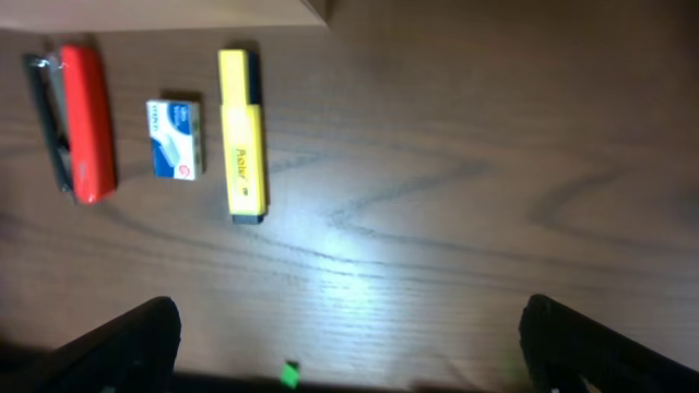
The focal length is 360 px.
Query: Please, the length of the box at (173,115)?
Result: 51 mm
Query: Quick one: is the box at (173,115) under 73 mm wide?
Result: Yes
